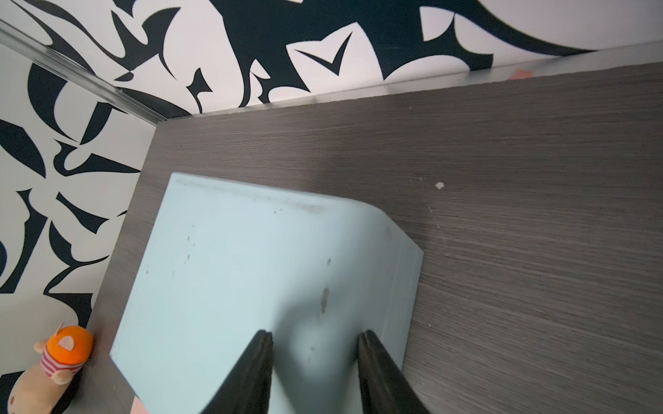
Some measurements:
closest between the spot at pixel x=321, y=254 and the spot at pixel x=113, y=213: The spot at pixel x=321, y=254
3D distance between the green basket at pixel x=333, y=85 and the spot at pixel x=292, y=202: No green basket visible
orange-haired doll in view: Yep
